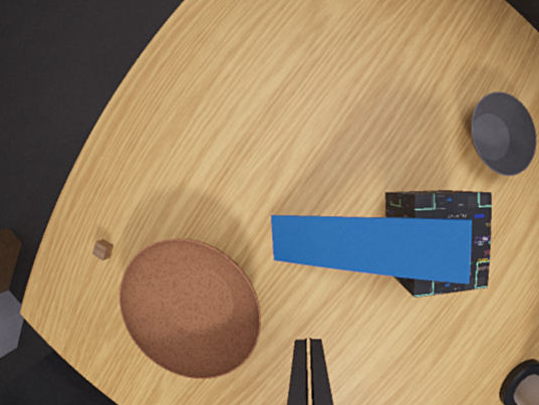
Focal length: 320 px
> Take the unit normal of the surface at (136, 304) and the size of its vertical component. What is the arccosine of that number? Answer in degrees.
52°
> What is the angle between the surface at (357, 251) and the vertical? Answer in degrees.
52°
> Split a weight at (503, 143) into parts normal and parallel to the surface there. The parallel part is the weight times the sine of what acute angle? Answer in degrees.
1°
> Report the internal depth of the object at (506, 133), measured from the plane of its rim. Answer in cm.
3.4 centimeters
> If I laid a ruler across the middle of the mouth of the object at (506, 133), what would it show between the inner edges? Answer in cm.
9.7 centimeters
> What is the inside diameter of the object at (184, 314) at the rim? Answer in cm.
16.4 centimeters
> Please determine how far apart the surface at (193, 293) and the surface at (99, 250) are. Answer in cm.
13.3 centimeters
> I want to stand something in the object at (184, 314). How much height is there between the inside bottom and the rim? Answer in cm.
4.4 centimeters
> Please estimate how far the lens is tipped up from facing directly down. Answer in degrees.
7°
